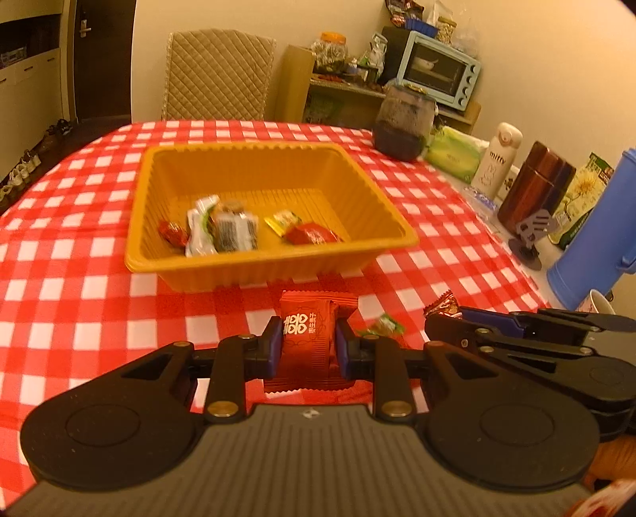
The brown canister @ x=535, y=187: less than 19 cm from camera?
No
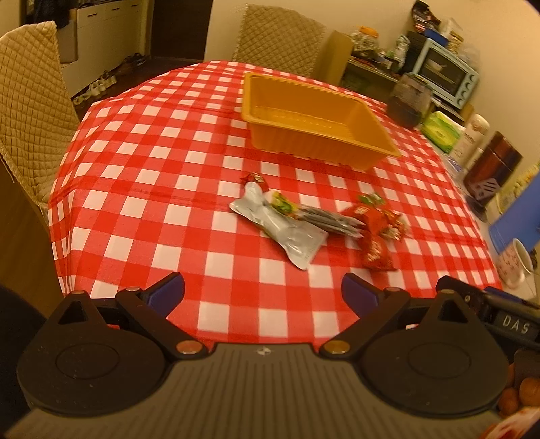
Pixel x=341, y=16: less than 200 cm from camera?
Yes
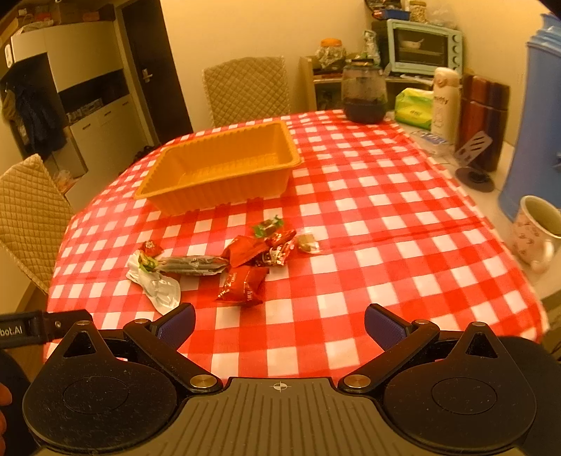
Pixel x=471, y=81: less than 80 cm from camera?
Yes
